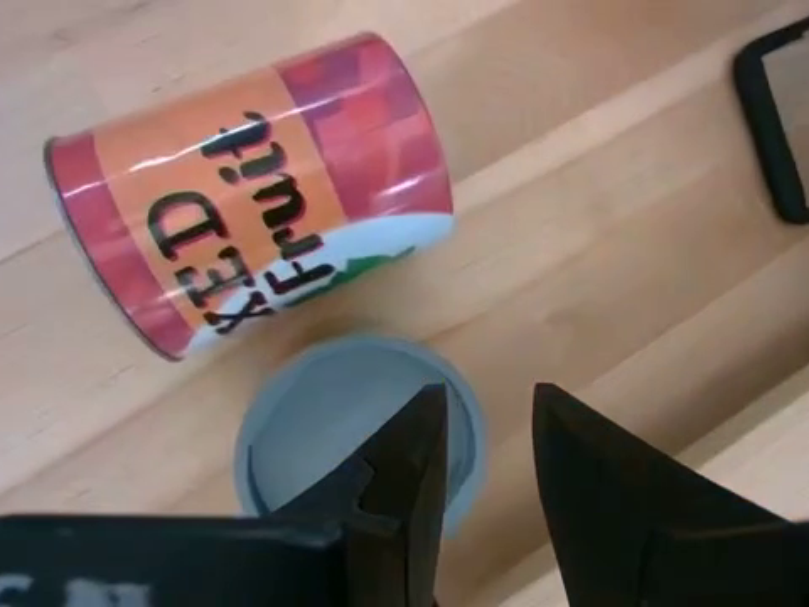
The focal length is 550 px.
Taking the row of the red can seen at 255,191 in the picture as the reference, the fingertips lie below it.
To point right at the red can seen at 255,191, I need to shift 5.1 cm to the left and 3.8 cm up.
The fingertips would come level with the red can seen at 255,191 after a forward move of 2.8 cm.
